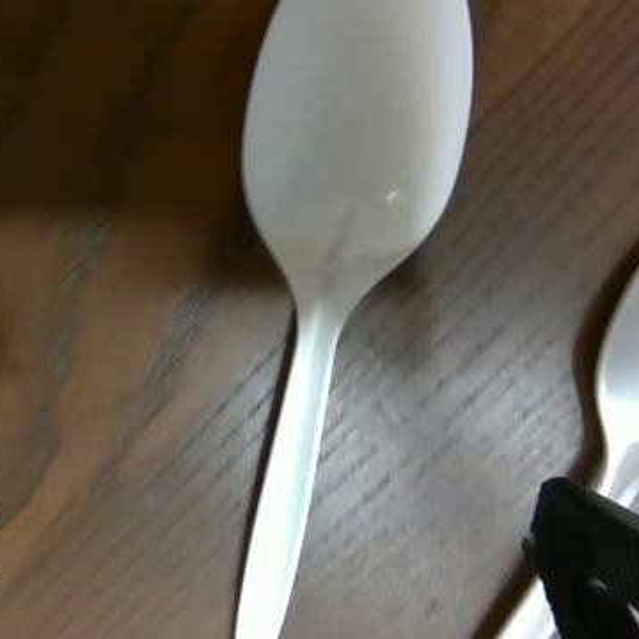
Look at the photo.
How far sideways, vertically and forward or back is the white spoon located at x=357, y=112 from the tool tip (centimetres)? Right by 1.8 centimetres / up by 6.2 centimetres / forward by 3.1 centimetres
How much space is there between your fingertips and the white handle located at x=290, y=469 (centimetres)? Approx. 3.0 centimetres
